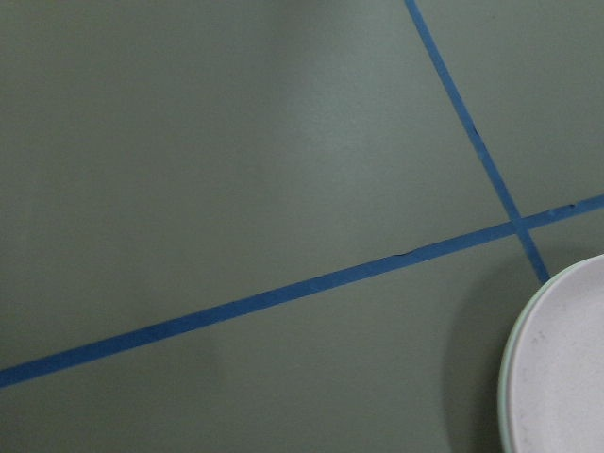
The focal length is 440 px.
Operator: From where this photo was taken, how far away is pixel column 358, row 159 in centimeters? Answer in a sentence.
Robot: That's 33.1 cm.
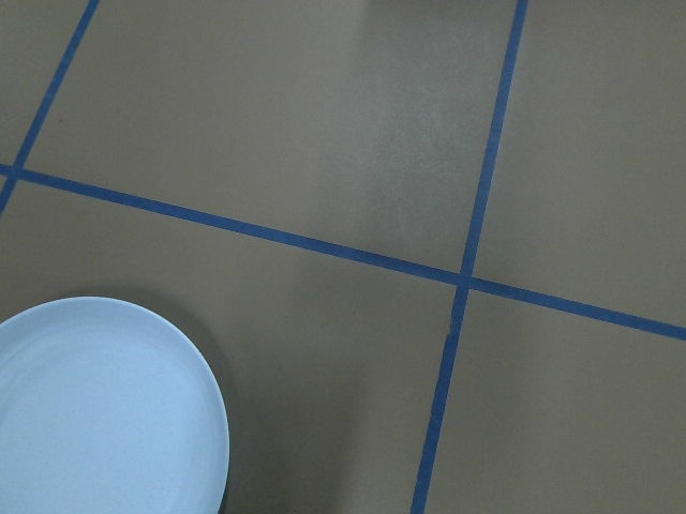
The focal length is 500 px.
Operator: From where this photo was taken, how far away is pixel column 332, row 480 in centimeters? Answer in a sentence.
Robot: That's 37.1 cm.
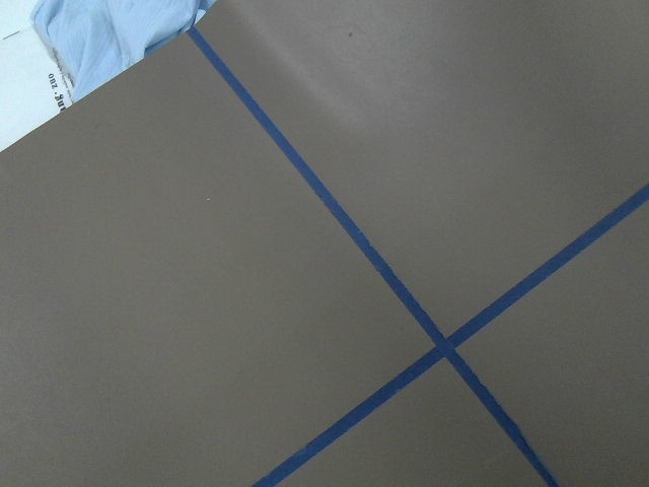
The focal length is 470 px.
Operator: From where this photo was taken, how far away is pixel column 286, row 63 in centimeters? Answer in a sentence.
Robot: That's 45.8 cm.
